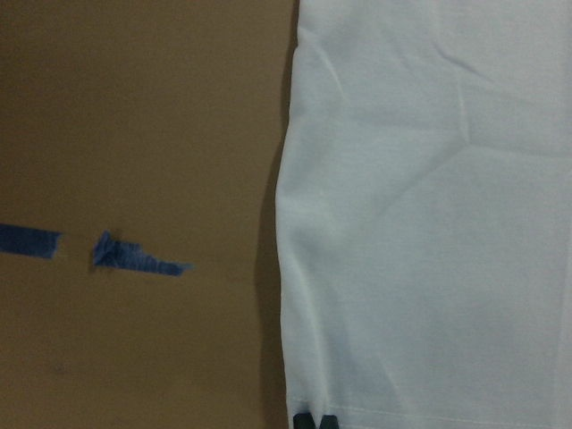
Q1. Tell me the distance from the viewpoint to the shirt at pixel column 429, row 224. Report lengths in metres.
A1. Somewhere near 0.182 metres.

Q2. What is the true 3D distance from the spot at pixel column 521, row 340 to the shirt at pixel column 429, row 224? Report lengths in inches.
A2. I'd say 2.6 inches.

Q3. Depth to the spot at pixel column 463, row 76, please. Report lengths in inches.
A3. That's 7.4 inches.

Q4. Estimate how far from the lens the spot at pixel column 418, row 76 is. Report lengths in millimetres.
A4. Depth: 186 millimetres.

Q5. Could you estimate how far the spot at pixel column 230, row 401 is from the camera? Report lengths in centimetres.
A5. Its depth is about 16.1 centimetres.

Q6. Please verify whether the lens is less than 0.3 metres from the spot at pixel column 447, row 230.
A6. yes

